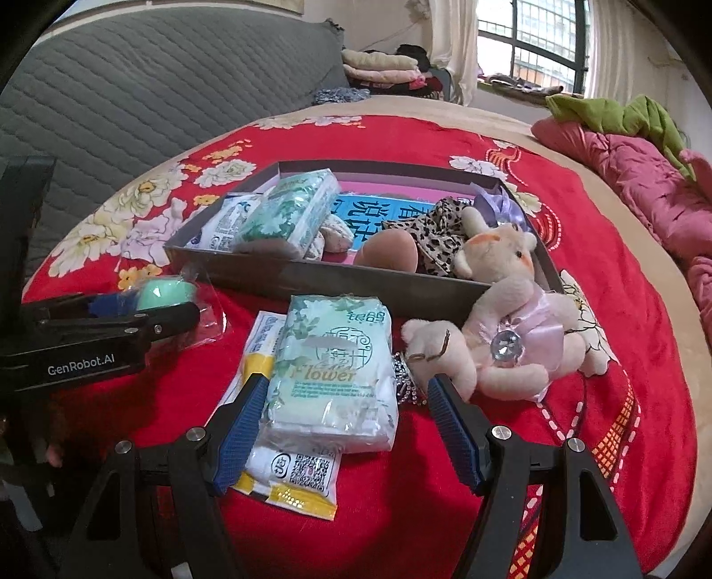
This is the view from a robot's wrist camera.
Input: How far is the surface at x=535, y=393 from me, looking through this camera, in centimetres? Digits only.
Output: 10.4
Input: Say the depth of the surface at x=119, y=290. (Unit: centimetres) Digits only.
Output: 17.5
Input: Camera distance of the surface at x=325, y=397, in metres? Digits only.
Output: 0.102
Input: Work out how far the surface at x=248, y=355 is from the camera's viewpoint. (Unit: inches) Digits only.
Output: 6.0
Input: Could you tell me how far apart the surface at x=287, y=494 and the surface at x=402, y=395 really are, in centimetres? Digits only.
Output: 7.5
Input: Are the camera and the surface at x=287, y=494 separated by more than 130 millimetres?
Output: no
